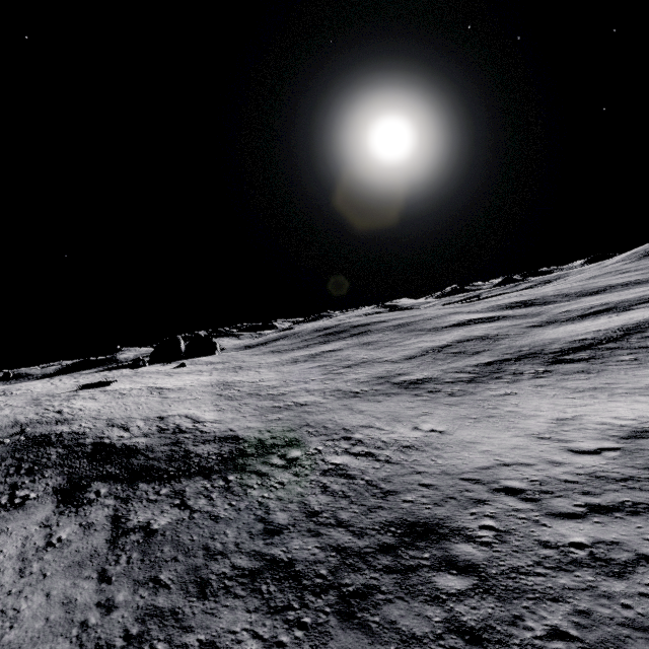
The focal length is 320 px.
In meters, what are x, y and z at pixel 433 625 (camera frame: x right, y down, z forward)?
(3.00, 8.28, 8.94)

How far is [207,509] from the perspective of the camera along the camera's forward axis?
1728 centimetres

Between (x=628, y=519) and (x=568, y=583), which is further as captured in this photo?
(x=628, y=519)

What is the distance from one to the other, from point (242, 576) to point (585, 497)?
43.7 feet

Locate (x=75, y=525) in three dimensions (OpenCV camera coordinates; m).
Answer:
(-13.62, 11.01, 17.75)

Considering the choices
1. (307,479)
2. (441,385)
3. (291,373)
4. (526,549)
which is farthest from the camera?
(291,373)

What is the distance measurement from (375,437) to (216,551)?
37.6 feet

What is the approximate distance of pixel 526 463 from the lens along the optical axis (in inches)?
598

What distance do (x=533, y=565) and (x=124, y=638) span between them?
534 inches

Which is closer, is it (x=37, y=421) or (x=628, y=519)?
(x=628, y=519)

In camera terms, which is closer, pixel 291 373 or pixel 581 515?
pixel 581 515

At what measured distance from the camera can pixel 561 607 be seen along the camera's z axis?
336 inches

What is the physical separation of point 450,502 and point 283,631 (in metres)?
7.85

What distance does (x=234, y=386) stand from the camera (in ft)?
148

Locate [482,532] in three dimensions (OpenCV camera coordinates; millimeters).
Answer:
(5691, 7521, 11711)

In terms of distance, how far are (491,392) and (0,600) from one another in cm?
3026

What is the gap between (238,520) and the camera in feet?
52.1

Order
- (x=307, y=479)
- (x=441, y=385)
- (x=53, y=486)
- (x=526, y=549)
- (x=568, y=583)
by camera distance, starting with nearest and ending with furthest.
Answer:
(x=568, y=583), (x=526, y=549), (x=307, y=479), (x=53, y=486), (x=441, y=385)

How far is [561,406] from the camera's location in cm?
2073

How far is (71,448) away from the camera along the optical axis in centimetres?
2669

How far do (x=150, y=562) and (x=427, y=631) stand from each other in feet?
39.1

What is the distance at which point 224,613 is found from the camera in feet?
36.2

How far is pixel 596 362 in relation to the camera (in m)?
26.9
